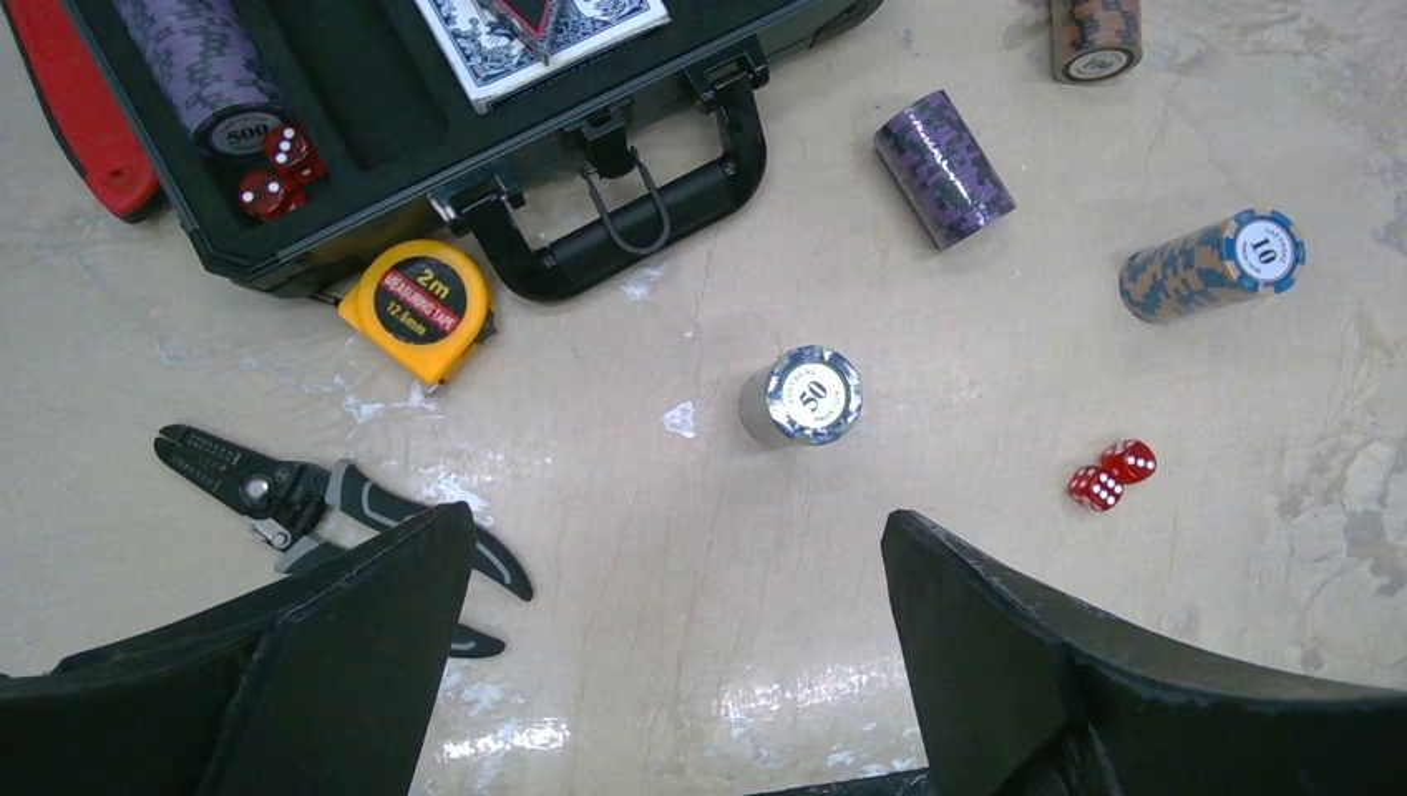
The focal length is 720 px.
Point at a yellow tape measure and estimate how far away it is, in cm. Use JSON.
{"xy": [417, 305], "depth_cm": 31.6}
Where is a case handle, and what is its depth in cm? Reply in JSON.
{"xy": [550, 274], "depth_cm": 32.0}
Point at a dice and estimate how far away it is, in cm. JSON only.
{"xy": [1097, 490], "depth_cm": 35.0}
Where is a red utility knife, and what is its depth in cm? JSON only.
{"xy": [85, 116], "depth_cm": 30.5}
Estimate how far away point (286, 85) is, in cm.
28.5
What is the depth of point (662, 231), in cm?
32.7
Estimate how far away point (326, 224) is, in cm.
28.2
